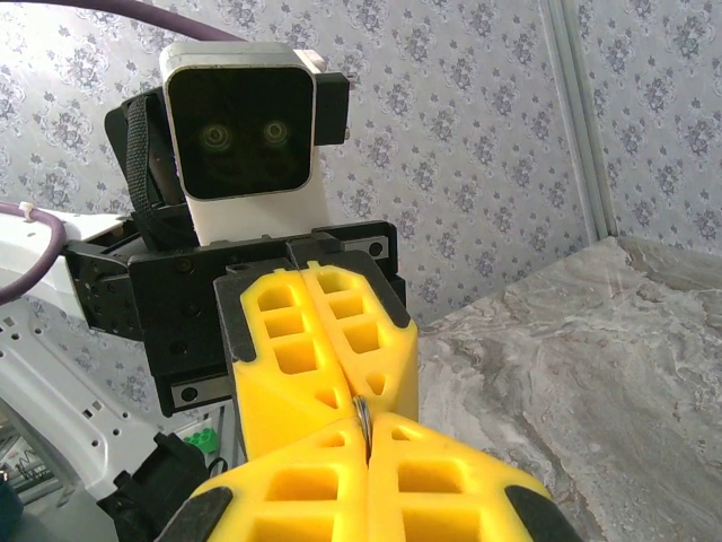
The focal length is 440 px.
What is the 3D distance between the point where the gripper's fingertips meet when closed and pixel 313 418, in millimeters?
13

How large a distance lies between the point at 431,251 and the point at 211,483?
733 mm

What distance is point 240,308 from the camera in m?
0.125

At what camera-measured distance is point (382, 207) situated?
2.430 feet

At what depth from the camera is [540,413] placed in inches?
18.93

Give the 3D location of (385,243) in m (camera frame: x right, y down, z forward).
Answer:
(0.010, -0.012, 0.186)

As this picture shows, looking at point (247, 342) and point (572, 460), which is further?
point (572, 460)

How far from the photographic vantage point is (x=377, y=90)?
69.3cm

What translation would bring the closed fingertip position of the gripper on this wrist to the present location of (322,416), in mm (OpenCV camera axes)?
(-10, -3, 4)

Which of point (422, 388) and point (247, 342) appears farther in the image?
point (422, 388)

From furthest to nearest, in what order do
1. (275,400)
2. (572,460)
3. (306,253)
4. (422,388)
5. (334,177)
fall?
(334,177), (422,388), (572,460), (306,253), (275,400)

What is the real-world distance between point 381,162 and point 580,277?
370 millimetres

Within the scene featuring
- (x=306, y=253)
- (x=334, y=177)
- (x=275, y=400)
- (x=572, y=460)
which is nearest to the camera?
(x=275, y=400)

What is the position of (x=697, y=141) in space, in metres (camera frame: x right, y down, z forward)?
(0.462, -0.179, 0.601)

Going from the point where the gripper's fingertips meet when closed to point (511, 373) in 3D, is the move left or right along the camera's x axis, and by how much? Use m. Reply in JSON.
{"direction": "right", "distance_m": 0.189}

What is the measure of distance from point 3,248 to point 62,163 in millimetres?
407

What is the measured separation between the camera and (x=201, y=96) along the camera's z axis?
0.128 metres

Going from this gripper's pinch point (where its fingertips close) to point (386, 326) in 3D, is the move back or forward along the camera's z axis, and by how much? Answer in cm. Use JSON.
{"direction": "forward", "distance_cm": 3.0}

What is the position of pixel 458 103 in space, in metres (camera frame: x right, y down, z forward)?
(0.159, -0.279, 0.728)

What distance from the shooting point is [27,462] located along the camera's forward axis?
79.2cm

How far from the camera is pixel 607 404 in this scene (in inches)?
18.03

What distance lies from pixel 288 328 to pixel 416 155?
0.655 metres

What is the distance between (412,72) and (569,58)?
0.271 m

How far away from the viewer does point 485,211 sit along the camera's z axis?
788mm

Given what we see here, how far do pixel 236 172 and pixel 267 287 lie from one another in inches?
1.67

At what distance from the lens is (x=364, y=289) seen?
0.446 feet

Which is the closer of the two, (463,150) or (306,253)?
(306,253)
